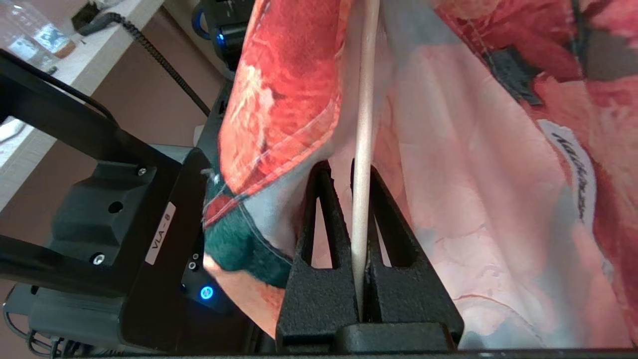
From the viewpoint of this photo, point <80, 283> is 17.8 centimeters away.
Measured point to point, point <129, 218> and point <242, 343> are 25.5 centimeters apart.
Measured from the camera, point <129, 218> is 20.0 centimeters away.
